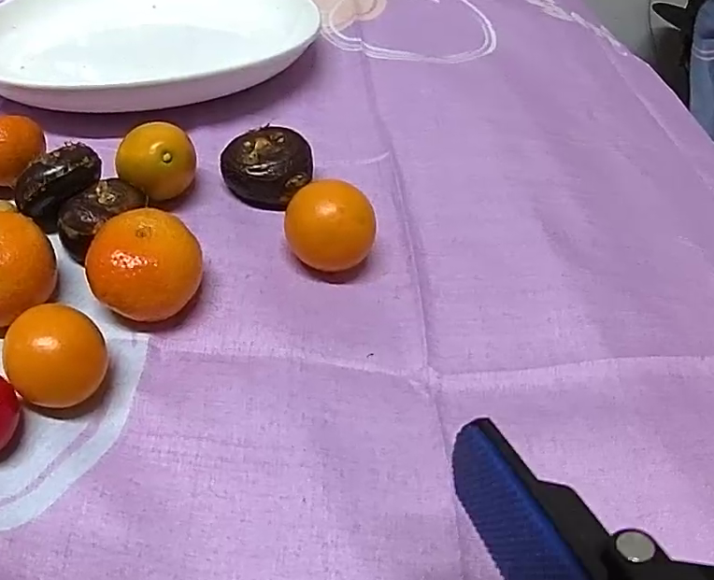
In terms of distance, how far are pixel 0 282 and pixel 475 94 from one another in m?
0.311

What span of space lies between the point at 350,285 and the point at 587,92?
0.284m

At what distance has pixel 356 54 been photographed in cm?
39.4

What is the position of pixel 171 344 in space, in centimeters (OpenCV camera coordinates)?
(-6.7, 2.0, 20.3)

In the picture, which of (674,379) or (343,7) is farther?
(343,7)

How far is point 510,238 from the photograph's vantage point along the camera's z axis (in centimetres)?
26.9

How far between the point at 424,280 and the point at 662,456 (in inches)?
4.89

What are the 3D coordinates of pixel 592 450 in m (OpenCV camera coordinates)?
(0.088, 0.057, 0.192)

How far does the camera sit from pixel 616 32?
3.895 feet

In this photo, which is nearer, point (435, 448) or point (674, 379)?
point (435, 448)

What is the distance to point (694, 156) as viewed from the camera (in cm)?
36.9

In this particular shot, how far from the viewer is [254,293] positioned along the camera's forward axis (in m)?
0.227

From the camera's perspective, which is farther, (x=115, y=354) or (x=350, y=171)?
(x=350, y=171)

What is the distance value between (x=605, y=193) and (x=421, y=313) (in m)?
0.156

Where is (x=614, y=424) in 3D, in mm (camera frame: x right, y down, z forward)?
(100, 50, 201)

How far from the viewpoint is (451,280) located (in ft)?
0.808

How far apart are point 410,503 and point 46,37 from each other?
41.2 cm

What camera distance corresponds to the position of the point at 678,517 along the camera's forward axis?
174 millimetres

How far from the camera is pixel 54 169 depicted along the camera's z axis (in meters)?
0.214

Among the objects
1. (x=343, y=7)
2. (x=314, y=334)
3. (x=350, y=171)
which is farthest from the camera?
(x=343, y=7)

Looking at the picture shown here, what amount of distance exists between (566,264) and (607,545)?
20.2cm

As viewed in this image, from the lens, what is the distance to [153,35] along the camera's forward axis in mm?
383

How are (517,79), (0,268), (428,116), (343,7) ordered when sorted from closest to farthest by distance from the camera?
(0,268), (428,116), (517,79), (343,7)
